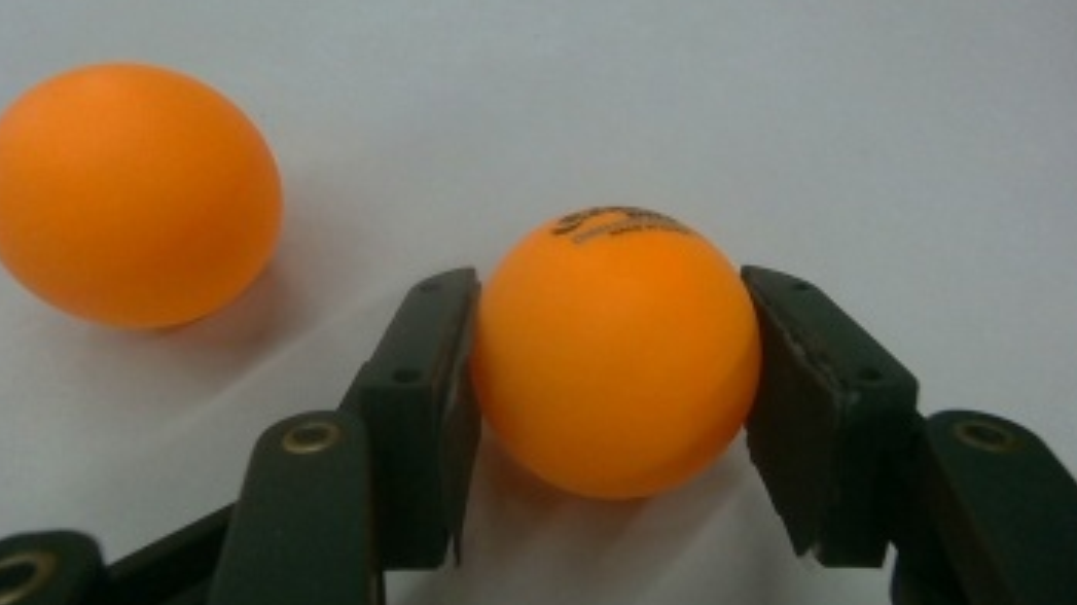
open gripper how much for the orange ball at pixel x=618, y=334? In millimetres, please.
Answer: Around 32mm, I'd say.
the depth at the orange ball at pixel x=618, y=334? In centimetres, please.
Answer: Its depth is about 6.7cm.
